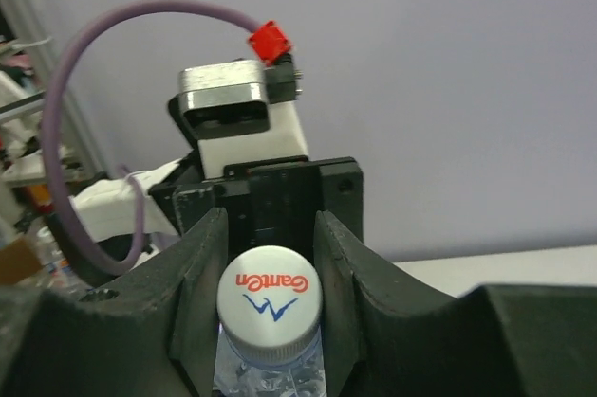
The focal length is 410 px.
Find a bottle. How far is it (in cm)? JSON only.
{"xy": [269, 361], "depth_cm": 11.8}
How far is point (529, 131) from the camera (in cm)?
66.6
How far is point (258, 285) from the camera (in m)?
0.122
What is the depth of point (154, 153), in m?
0.709
